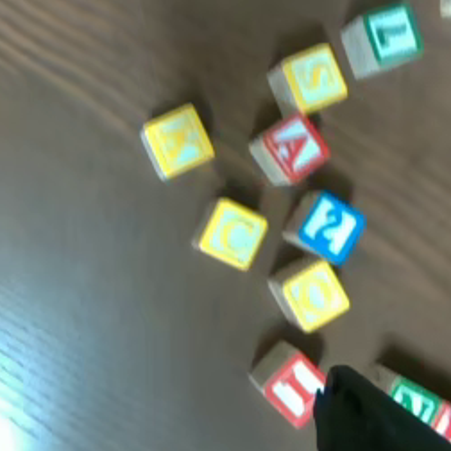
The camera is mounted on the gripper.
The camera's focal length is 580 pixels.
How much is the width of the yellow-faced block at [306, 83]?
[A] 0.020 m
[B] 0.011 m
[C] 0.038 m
C
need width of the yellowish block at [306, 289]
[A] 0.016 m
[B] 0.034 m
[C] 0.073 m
B
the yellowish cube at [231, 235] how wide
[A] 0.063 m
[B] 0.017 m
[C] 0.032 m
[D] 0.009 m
C
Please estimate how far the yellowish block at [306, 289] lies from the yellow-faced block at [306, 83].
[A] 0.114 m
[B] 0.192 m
A
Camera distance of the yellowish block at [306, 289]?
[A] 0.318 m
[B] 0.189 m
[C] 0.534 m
A
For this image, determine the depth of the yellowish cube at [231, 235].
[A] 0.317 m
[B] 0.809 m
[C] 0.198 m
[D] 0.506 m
A
